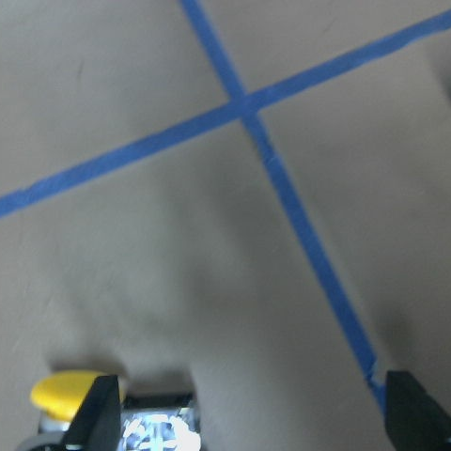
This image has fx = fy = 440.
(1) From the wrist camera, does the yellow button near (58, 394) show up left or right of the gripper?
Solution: left
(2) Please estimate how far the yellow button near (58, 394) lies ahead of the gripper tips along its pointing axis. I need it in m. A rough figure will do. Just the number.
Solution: 0.02
